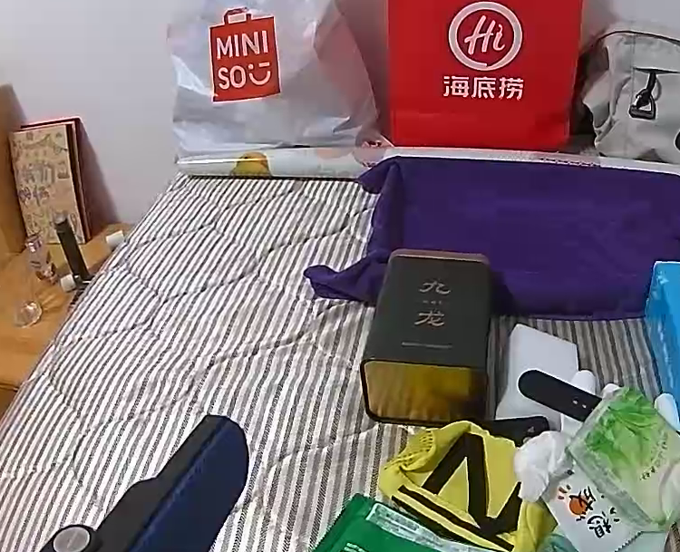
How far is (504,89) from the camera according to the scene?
622 millimetres

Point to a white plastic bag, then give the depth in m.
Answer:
[261, 23], 0.571 m

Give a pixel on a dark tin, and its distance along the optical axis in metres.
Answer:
(433,340), 0.348 metres

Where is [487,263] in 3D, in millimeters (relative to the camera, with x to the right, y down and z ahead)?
(110, -9, 407)

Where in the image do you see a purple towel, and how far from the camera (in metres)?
[547,231], 0.532 metres

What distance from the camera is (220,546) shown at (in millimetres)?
315

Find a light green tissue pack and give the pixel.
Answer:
[633,458]

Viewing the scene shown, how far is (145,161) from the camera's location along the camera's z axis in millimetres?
903

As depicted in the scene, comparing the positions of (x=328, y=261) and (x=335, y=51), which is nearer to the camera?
(x=328, y=261)

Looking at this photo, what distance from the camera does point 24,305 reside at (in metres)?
0.800

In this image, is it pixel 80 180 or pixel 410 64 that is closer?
pixel 410 64

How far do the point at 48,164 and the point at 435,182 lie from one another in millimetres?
700

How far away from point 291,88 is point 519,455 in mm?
470

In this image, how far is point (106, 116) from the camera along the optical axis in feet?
2.833

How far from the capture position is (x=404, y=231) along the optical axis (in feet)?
1.769

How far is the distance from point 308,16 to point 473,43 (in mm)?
194

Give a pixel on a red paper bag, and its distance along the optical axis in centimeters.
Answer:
(483, 41), 59.2 centimeters

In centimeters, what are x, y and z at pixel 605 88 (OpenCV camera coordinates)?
(32.2, -23.8, 61.1)

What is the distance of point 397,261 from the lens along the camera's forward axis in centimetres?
41.9

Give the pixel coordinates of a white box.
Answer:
[538,367]

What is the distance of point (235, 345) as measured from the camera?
45.5 cm

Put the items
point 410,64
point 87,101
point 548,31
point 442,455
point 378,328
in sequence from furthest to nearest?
point 87,101 > point 410,64 > point 548,31 > point 378,328 > point 442,455

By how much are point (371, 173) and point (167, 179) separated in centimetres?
46.2
